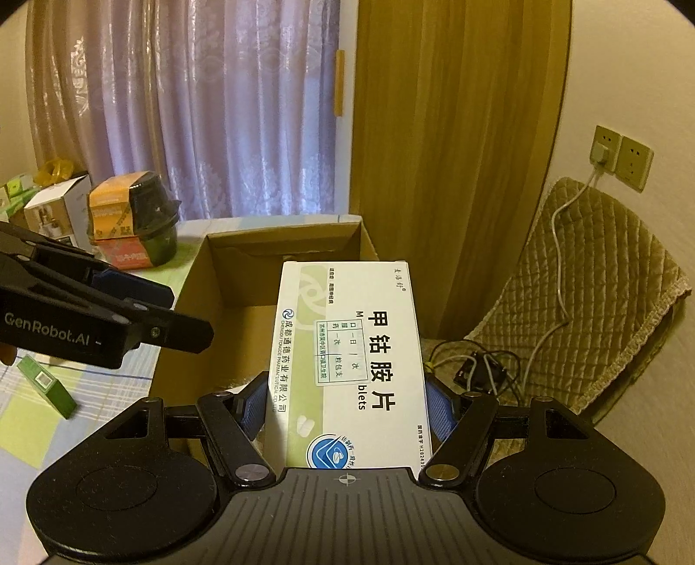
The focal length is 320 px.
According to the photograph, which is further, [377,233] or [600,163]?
[377,233]

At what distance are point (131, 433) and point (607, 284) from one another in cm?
63.9

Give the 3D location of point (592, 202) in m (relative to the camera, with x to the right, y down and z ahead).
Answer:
(0.477, -0.189, 0.471)

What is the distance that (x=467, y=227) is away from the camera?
76.0cm

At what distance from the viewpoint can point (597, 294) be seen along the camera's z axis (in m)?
0.458

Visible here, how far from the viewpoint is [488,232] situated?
2.525ft

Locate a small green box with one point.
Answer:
(48,385)

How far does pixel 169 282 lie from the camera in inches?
20.29

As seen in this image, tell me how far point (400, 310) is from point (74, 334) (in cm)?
12.9

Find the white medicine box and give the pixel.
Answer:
(352, 361)

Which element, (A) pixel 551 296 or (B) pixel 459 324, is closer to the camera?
(A) pixel 551 296

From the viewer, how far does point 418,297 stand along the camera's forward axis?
893 millimetres

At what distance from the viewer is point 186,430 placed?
0.080 m

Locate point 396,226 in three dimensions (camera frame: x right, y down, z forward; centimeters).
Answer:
(12.2, -17.4, 74.8)

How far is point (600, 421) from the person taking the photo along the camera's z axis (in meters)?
0.484

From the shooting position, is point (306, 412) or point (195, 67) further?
point (195, 67)

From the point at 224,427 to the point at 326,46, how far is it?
4.834 ft

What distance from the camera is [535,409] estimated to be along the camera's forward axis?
0.245ft

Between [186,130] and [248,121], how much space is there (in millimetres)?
308
